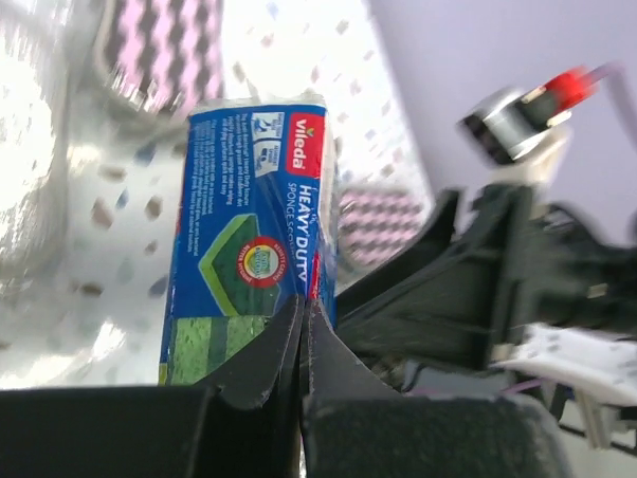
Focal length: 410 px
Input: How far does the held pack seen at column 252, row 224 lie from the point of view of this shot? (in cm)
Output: 15.1cm
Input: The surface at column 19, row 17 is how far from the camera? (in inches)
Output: 8.8in
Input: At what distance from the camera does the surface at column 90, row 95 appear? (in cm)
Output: 26.7cm
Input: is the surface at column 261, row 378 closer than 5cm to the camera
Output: no
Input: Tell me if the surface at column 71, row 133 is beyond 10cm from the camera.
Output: yes
